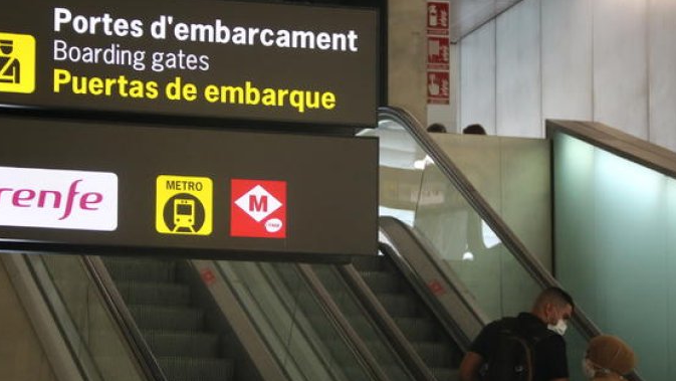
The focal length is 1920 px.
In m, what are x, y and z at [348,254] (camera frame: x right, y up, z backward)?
(0.03, -0.22, -6.59)

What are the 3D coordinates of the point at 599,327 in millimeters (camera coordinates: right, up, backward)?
(1728, -905, -12739)

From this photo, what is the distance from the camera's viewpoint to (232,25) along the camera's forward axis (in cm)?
660

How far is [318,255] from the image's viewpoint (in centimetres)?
654

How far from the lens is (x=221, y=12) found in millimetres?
6621

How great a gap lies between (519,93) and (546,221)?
7.09 m

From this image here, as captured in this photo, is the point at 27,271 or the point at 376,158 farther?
the point at 27,271

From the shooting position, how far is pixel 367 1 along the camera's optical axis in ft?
60.8

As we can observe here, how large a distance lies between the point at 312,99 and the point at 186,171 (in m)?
0.56

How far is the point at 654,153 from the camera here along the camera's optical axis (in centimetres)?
1315

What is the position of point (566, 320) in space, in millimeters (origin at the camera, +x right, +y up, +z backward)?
(1222, -695, -10315)

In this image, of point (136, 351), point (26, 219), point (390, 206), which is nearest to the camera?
point (26, 219)

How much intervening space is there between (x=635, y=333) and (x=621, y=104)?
24.8ft

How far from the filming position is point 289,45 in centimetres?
663

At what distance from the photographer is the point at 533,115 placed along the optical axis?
21754mm

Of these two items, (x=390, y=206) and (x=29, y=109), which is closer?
(x=29, y=109)

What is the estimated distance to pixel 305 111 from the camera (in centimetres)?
664

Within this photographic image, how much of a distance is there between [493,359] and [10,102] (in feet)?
13.9

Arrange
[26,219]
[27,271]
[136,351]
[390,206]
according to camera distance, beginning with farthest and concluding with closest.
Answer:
[390,206], [27,271], [136,351], [26,219]

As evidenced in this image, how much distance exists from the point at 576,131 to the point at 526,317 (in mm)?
4906

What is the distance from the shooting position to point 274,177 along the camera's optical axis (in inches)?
255

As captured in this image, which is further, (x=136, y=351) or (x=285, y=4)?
(x=136, y=351)

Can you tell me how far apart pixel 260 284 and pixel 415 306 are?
1.66 meters
